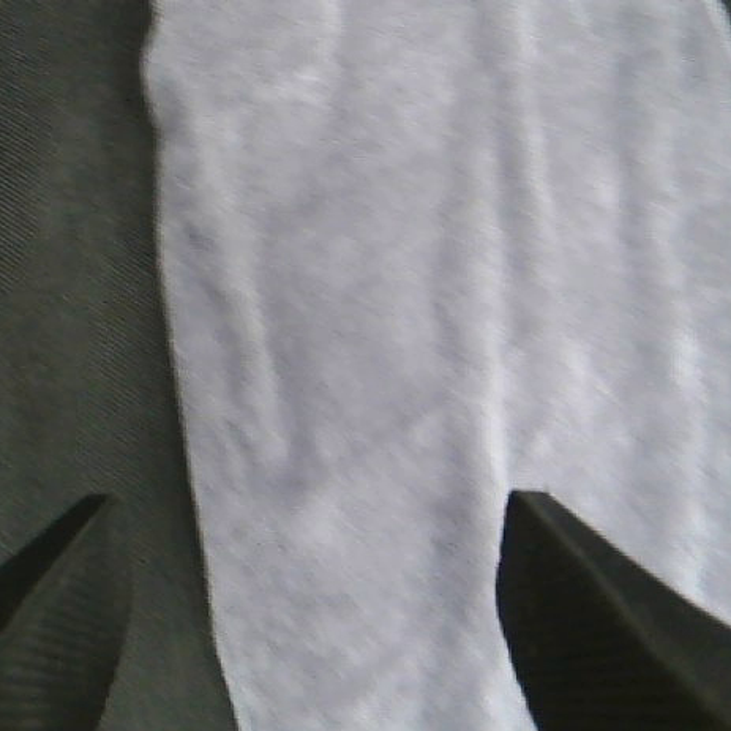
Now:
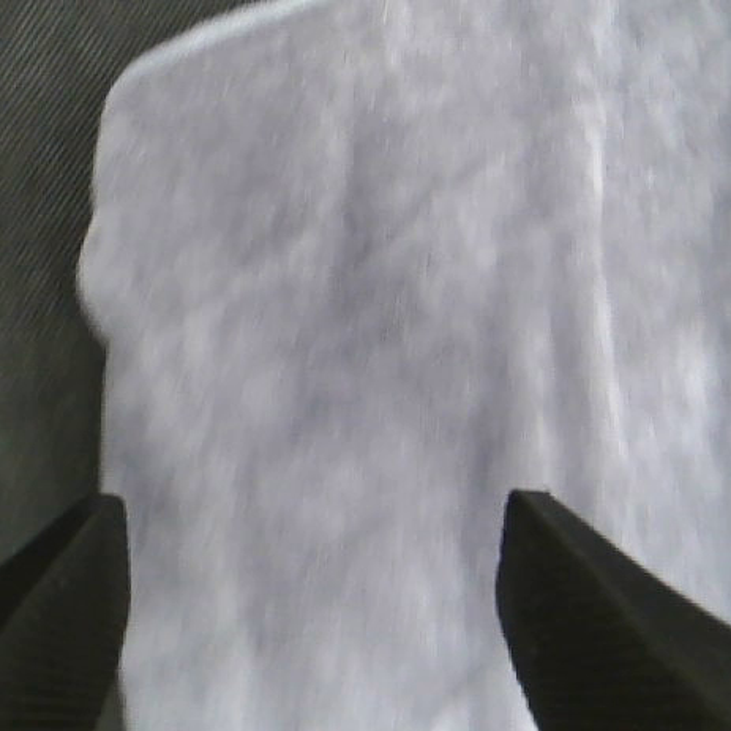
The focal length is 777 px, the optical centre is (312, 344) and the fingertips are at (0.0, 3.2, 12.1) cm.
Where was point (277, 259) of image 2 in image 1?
[291, 80]
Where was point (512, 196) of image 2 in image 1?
[464, 53]
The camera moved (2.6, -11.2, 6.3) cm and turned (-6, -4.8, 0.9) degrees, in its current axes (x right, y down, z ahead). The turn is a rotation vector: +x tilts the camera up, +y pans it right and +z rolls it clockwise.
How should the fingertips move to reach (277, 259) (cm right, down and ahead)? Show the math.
Same point in image 1: (291, 80)
Lens distortion: small
Without the rotation = (291, 80) rotated by (6, 4.8, -0.9) degrees = (352, -15)
Disparity in y = -15 - 259 = -274 px
Pixels from centre = -15 - 344 = -359 px
Depth = (focal length * move down - pixels from centre * move ahead) / disparity = (777 * (-11.2) - (-359) * 6.3) / (-274) = (-8702.4 - (-2261.7)) / (-274) = -6440.7 / (-274) = 23.5 cm
Right of the camera = (x - centre x) * depth / focal length = (277 - 312) * 23.5 / 777 = -1.1 cm
Down from the camera = (y - centre y) * depth / focal length = (259 - 344) * 23.5 / 777 = -2.6 cm
Offset = (right, down, depth) - fingertips = (-1.1, -2.6, 23.5) - (0.0, 3.2, 12.1) = (-1.1, -5.8, 11.4) cm
Between the fingers? no
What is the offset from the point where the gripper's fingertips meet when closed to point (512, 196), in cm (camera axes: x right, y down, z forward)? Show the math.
Same point in image 1: (464, 53)
Lens distortion: small
Without the rotation = (464, 53) rotated by (6, 4.8, -0.9) degrees = (536, -54)
Disparity in y = -54 - 196 = -250 px
Pixels from centre = -54 - 344 = -398 px
Depth = (focal length * move down - pixels from centre * move ahead) / disparity = (777 * (-11.2) - (-398) * 6.3) / (-250) = (-8702.4 - (-2507.4)) / (-250) = -6195 / (-250) = 24.8 cm
Right of the camera = (x - centre x) * depth / focal length = (512 - 312) * 24.8 / 777 = 6.4 cm
Down from the camera = (y - centre y) * depth / focal length = (196 - 344) * 24.8 / 777 = -4.7 cm
Offset = (right, down, depth) - fingertips = (6.4, -4.7, 24.8) - (0.0, 3.2, 12.1) = (6.4, -7.9, 12.7) cm
Between the fingers? no
